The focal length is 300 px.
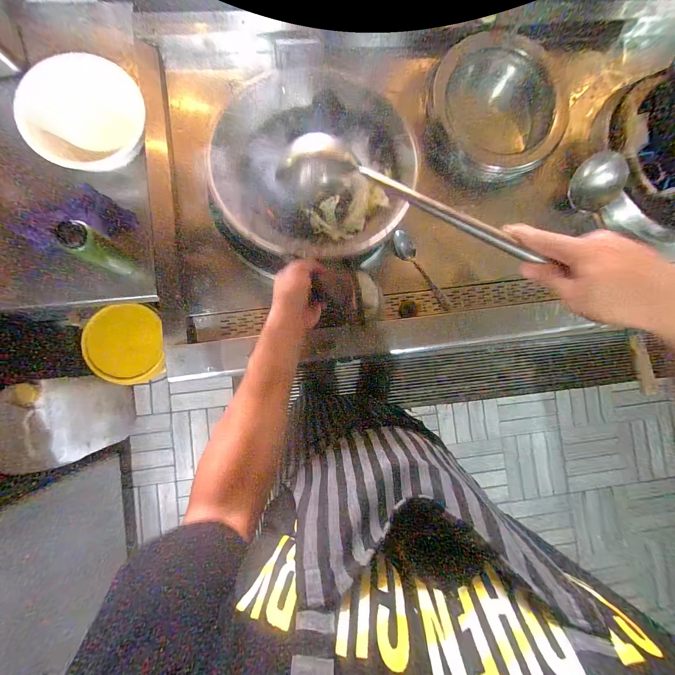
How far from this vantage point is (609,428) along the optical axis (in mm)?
1371

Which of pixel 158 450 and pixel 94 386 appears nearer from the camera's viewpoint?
pixel 94 386

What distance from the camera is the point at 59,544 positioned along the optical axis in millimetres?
974

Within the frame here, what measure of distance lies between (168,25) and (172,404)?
1259mm

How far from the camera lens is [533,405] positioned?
4.556 ft

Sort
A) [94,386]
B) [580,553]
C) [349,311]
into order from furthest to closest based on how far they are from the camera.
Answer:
[580,553], [94,386], [349,311]

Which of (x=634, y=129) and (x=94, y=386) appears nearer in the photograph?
(x=634, y=129)

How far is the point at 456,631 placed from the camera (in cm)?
18.7

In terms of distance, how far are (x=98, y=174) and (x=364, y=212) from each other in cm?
50.3

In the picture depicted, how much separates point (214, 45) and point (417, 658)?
98.1 centimetres

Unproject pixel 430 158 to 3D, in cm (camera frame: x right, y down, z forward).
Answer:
(21.9, -42.0, 69.9)

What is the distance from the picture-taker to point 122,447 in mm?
1227

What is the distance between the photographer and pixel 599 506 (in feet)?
4.534

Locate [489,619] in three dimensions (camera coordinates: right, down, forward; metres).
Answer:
(0.094, 0.175, 0.184)

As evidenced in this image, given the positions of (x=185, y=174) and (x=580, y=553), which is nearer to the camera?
(x=185, y=174)

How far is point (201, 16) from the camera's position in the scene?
61.0 centimetres

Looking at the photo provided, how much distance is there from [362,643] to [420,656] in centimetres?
3.6

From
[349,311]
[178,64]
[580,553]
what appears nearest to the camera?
[349,311]

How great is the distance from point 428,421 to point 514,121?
112.6cm

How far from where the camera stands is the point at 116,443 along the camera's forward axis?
3.905 ft

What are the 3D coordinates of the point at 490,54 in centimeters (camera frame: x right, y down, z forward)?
(32.5, -60.1, 63.3)

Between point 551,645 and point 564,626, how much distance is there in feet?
0.050

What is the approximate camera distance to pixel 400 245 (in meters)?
0.639
